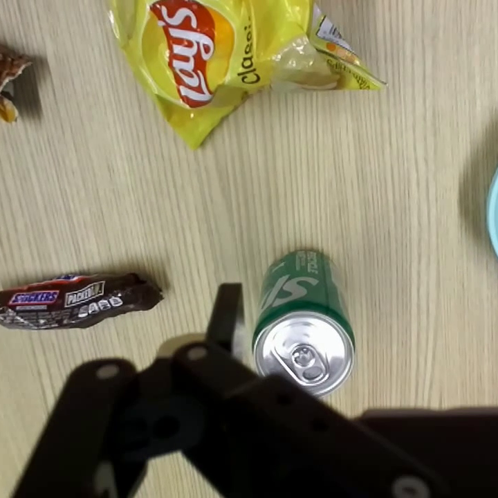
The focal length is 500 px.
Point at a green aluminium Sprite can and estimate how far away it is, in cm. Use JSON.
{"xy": [303, 339], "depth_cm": 26.7}
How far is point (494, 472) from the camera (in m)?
0.080
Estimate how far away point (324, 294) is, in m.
0.283
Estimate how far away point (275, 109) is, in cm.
33.5
